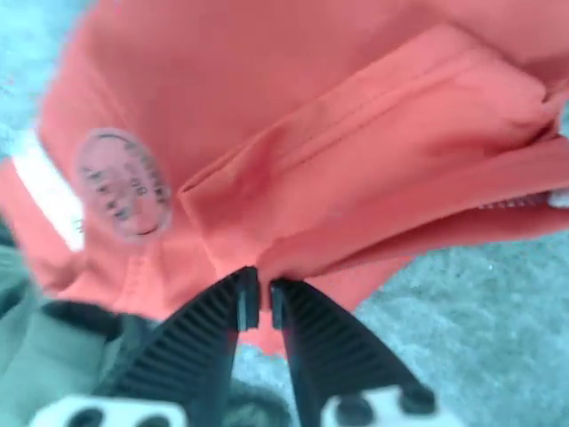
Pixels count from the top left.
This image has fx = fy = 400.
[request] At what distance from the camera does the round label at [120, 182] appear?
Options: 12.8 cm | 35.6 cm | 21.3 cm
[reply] 12.8 cm
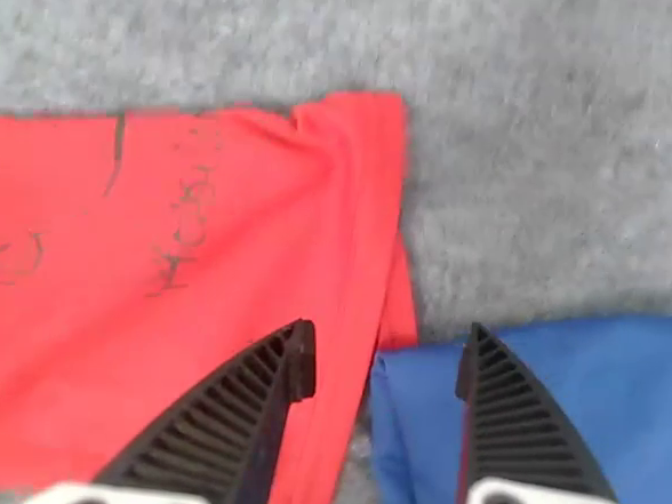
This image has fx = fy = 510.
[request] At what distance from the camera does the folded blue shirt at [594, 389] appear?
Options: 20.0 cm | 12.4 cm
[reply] 20.0 cm
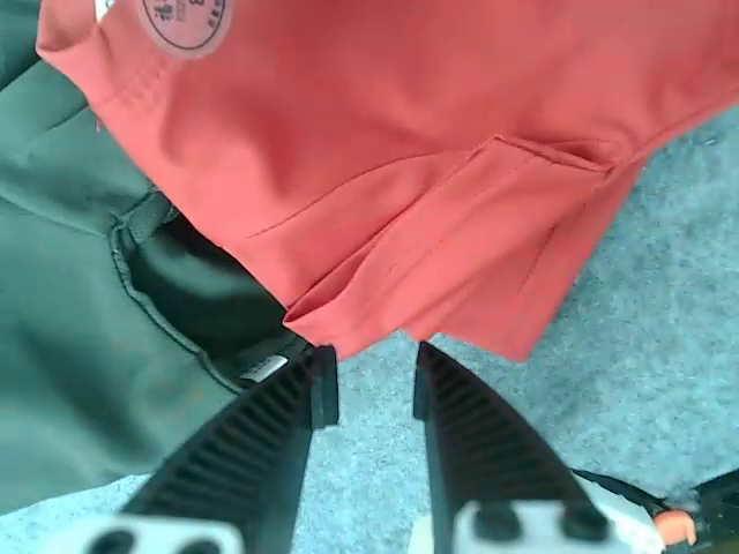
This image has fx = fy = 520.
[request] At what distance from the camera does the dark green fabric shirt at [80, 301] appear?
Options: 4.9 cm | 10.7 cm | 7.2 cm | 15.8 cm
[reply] 15.8 cm
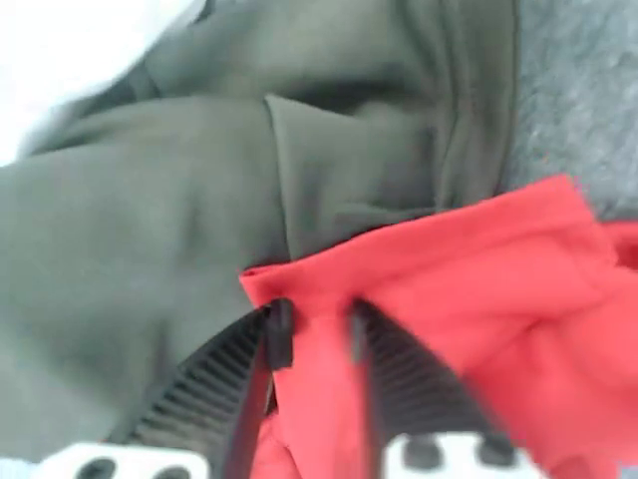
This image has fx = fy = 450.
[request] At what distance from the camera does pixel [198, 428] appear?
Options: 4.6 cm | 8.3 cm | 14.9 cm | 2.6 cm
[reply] 8.3 cm
